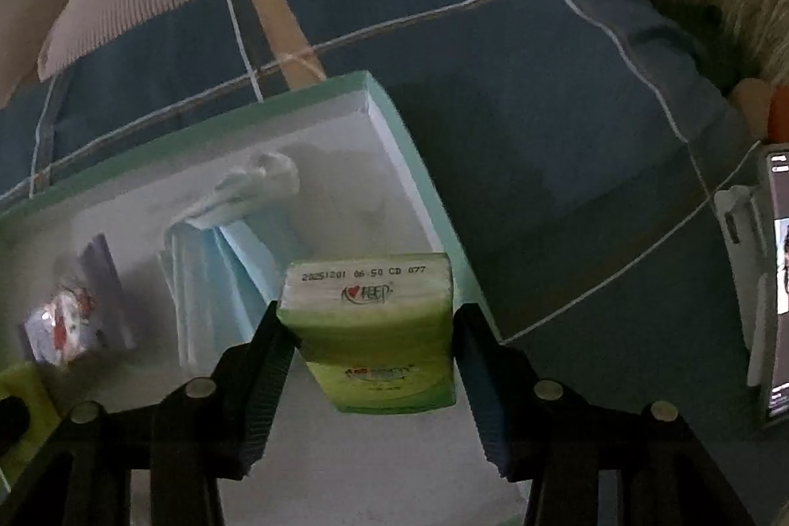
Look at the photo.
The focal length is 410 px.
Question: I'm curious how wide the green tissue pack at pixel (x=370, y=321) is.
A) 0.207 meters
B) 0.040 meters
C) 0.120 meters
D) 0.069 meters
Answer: B)

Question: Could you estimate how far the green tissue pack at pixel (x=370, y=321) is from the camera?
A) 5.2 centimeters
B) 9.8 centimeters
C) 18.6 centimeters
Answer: B)

